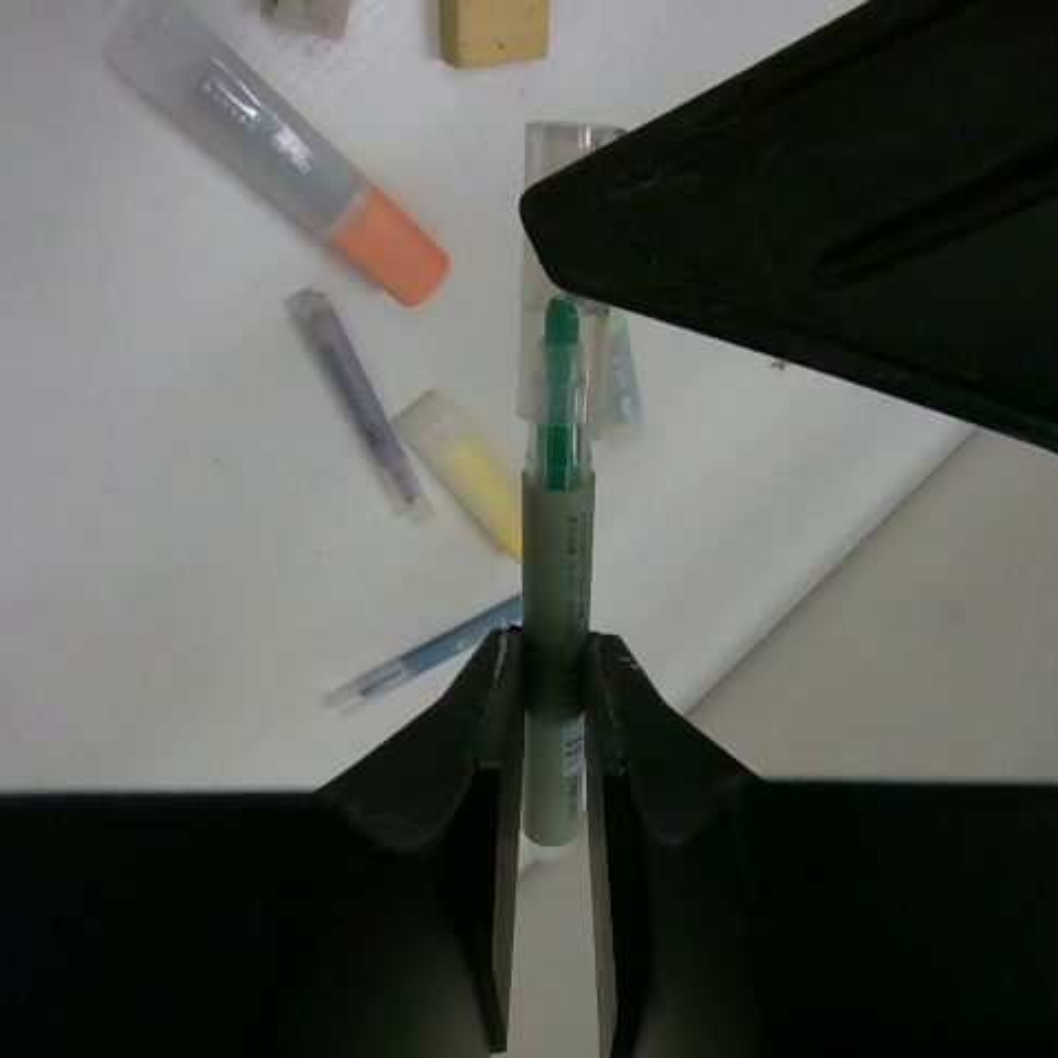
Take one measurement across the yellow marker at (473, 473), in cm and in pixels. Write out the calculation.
True span: about 2.4 cm
Endpoints: (452, 492), (493, 456)
Span in the image = sqrt((493 - 452)^2 + (492 - 456)^2) = 55 px
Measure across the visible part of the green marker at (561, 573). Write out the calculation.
True span: about 1.0 cm
Endpoints: (523, 573), (591, 573)
Span in the image = 591 - 523 = 68 px
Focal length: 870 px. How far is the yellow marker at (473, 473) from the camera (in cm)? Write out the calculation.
Depth = focal length * true span / span in the image = 870 * 2.4 / 55 = 38.0 cm
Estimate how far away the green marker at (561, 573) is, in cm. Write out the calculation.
Depth = focal length * true span / span in the image = 870 * 1.0 / 68 = 12.8 cm
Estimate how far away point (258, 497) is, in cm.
33.1
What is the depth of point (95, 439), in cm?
28.0
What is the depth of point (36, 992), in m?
0.03
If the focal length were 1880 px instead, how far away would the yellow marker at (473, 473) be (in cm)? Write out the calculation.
Depth = focal length * true span / span in the image = 1880 * 2.4 / 55 = 82.0 cm
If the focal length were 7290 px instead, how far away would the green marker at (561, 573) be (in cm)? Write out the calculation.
Depth = focal length * true span / span in the image = 7290 * 1.0 / 68 = 107.2 cm
